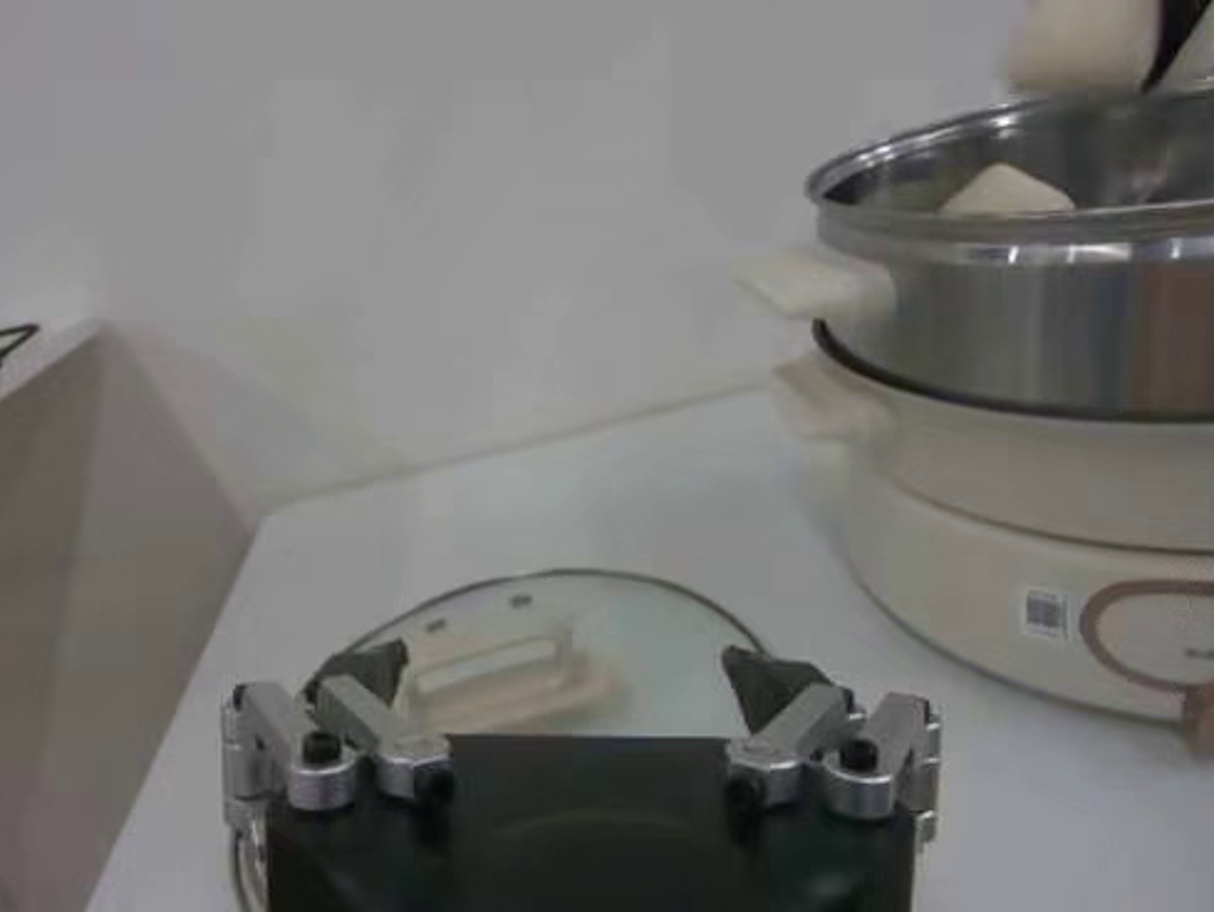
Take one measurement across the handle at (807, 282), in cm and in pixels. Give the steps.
Actual size ≈ 6.8 cm
Edges: (742, 282), (893, 282)
Size in pixels = 893 - 742 = 151 px
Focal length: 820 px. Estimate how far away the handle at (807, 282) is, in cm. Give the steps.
Depth = focal length * actual size / size in pixels = 820 * 6.8 / 151 = 36.9 cm
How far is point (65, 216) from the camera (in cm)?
62.4
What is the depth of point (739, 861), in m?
0.128
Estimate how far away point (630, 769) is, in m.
0.156
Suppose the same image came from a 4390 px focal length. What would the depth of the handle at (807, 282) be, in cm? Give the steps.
Depth = focal length * actual size / size in pixels = 4390 * 6.8 / 151 = 197.7 cm
